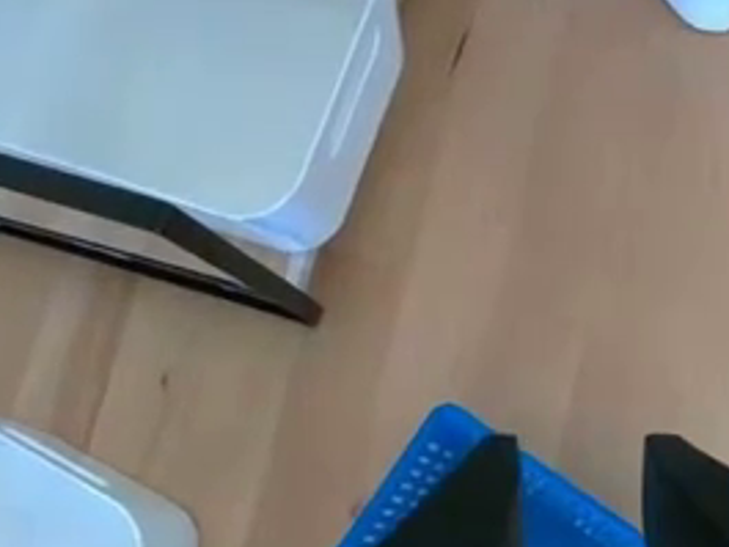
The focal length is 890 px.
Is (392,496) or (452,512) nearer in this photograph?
(452,512)

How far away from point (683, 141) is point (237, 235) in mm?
229

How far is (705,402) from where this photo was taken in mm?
408

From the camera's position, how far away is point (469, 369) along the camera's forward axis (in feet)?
1.447

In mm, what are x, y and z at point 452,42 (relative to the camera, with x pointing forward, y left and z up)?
(484, -50, 124)

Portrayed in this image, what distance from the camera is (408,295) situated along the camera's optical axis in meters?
0.458

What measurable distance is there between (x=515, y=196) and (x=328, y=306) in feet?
0.369

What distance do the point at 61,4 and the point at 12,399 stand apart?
20.6 centimetres

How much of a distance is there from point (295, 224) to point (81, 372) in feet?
0.593

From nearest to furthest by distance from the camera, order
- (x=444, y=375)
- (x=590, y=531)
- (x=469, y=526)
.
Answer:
(x=469, y=526) < (x=590, y=531) < (x=444, y=375)

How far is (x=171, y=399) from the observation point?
477 mm

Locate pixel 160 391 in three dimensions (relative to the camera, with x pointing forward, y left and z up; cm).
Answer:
(48.0, 10.3, -6.3)

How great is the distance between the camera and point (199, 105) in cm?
46.2

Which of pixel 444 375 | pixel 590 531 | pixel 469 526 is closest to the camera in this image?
pixel 469 526

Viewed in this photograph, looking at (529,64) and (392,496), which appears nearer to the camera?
(392,496)

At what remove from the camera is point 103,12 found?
0.486 m

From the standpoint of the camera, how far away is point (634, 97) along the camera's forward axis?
45.2 cm

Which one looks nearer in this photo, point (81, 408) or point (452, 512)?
point (452, 512)

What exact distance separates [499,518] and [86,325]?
450mm

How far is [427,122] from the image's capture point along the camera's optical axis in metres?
0.477

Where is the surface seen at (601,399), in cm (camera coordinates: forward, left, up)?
(42.1, -11.7, -6.2)

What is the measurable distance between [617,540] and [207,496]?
0.208 m

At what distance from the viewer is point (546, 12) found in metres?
0.475
